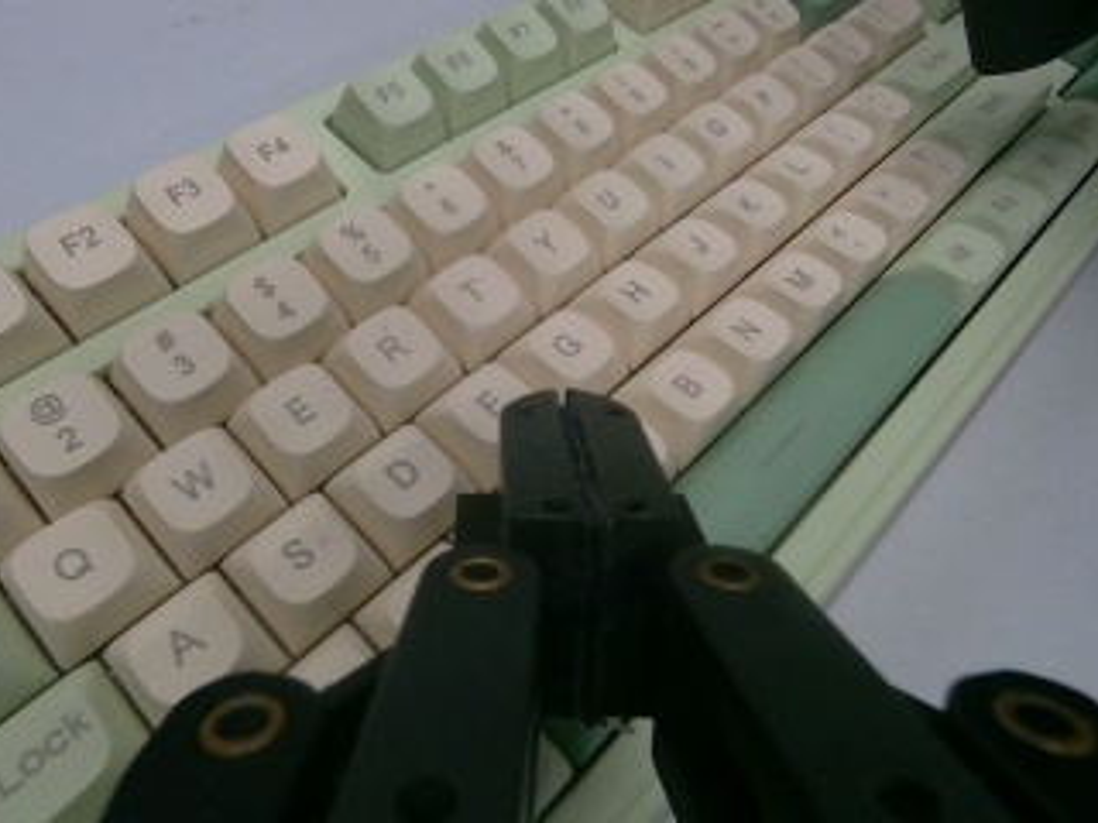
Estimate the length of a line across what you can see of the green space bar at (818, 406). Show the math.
Actual size ~ 1.7 cm
Endpoints: (783, 374), (857, 441)
Apparent size = sqrt((857 - 783)**2 + (441 - 374)**2) = 100 px
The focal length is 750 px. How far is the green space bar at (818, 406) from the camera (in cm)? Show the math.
Depth = focal length * actual size / apparent size = 750 * 1.7 / 100 = 12.8 cm
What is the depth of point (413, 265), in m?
0.134
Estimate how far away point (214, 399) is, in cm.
11.7
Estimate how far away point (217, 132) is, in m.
0.197
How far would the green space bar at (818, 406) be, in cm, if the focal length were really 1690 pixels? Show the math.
Depth = focal length * actual size / apparent size = 1690 * 1.7 / 100 = 28.7 cm
